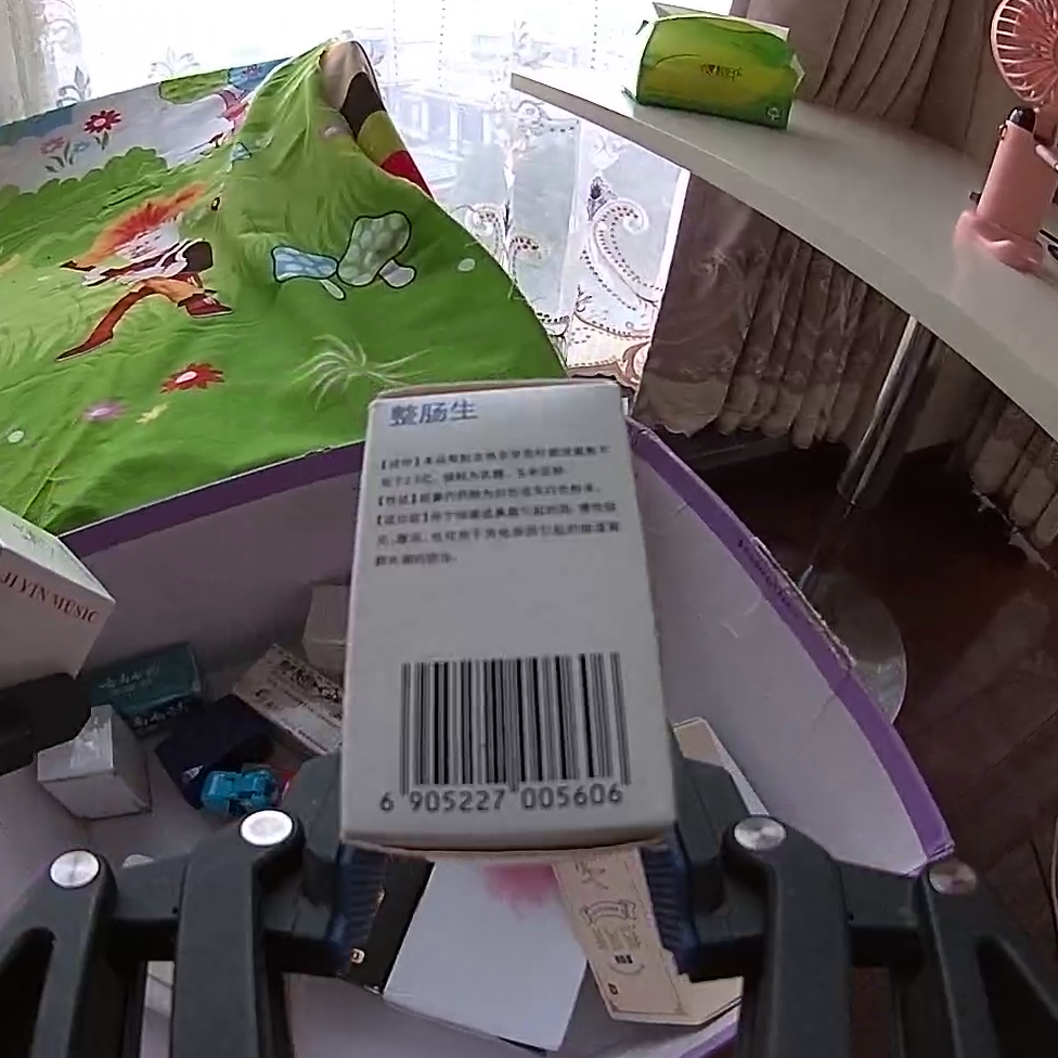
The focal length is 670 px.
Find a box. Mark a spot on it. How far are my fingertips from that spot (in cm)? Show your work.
Where the fingertips would meet: at (522, 714), depth ≈ 12.9 cm
Box: at (504, 689), depth ≈ 7.7 cm
Forward = object depth − fingertip depth = 7.7 − 12.9 = -5.2 cm
Right of the fingertips ≈ -0.3 cm
Down from the fingertips ≈ -1.8 cm
Distance = √(forward² + right² + down²) = √((-5.2)² + (-0.3)² + (-1.8)²) = 5.5 cm
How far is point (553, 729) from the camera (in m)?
0.074
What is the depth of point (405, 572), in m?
0.085
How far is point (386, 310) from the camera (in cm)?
35.5
